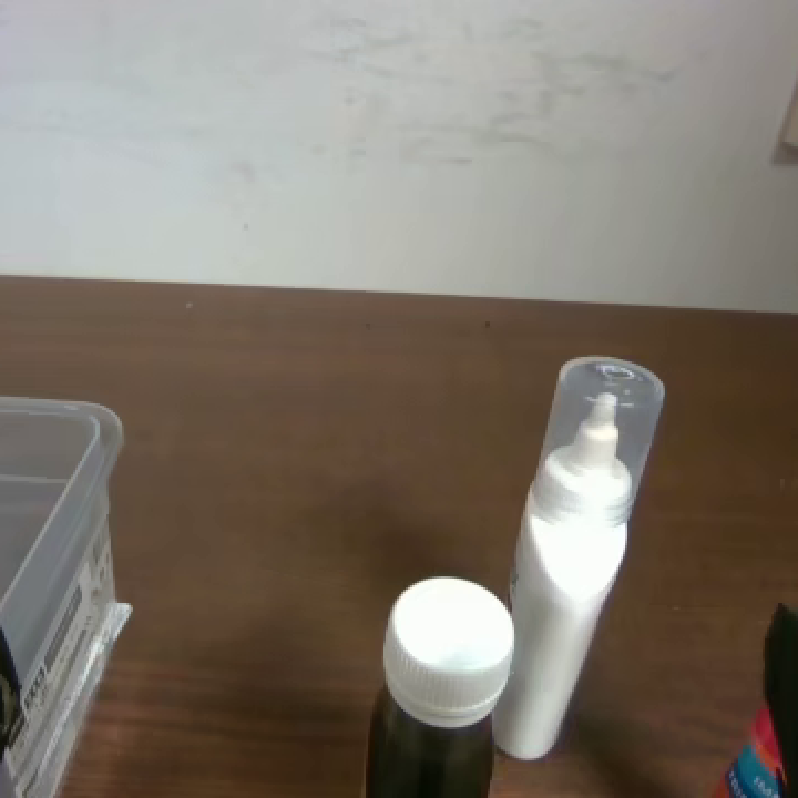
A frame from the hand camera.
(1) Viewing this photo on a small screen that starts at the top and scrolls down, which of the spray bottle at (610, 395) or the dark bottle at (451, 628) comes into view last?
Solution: The dark bottle.
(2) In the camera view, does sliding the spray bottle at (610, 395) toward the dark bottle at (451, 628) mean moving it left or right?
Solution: Left.
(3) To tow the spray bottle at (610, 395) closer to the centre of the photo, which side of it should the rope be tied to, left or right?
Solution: Left.
